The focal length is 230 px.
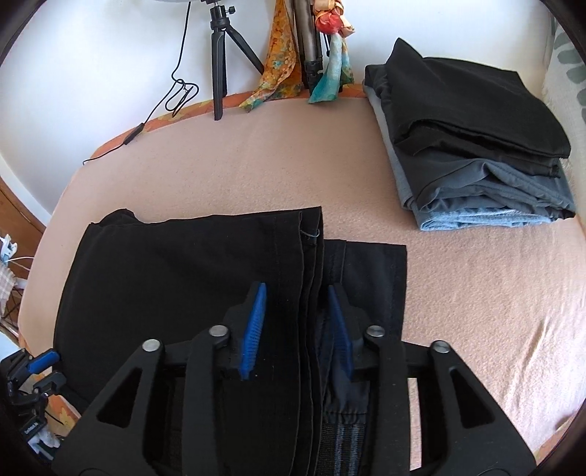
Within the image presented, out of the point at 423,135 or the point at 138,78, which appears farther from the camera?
the point at 138,78

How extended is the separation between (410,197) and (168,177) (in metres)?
0.282

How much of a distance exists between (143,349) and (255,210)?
158 millimetres

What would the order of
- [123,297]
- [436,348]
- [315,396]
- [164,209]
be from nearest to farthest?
[436,348]
[315,396]
[123,297]
[164,209]

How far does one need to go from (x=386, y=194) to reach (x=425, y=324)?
117mm

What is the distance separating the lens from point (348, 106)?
0.933 feet

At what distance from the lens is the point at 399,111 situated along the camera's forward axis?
0.153 meters

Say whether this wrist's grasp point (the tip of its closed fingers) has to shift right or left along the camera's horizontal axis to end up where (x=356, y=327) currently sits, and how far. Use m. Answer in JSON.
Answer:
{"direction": "right", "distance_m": 0.023}

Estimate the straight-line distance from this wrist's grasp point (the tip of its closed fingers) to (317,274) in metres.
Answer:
0.018

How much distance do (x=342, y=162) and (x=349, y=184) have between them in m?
0.032

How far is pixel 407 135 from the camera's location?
142mm

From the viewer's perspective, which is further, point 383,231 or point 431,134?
point 383,231

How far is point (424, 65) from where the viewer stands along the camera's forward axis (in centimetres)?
18.9

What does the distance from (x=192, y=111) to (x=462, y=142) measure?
44.1 cm

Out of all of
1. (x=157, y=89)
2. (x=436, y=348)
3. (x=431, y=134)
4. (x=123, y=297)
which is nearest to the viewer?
(x=436, y=348)

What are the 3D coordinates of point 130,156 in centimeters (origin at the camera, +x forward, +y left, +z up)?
(33.6, 31.6, 14.7)

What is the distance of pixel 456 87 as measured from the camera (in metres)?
0.158

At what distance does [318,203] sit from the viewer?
0.196 meters

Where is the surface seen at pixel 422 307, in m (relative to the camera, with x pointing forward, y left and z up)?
(0.134, -0.091, -0.053)

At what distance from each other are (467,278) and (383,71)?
235 mm

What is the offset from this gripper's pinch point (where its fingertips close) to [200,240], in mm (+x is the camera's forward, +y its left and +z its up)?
(37, 74, 30)

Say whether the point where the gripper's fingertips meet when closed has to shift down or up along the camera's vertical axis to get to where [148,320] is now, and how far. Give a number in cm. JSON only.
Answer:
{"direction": "down", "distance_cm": 3.5}

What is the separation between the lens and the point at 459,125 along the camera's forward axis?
0.124 metres

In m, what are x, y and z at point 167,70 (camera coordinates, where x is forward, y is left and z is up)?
(0.317, 0.257, 0.331)

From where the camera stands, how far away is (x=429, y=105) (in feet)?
0.453

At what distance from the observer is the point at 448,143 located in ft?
0.409

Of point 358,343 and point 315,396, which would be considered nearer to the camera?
point 358,343
